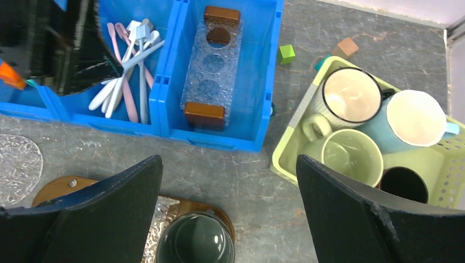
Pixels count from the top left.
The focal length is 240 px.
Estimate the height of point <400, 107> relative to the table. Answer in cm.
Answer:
11.2 centimetres
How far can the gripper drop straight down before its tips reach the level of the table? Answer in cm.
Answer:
25.9 centimetres
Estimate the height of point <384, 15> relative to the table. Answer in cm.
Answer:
0.0 centimetres
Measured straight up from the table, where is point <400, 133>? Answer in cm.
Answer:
11.3 centimetres
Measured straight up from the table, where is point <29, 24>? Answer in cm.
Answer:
25.1 centimetres
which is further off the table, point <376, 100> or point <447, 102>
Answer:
point <376, 100>
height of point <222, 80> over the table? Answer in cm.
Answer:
7.0 centimetres
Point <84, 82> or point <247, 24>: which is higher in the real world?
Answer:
point <84, 82>
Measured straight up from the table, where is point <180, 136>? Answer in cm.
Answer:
5.6 centimetres
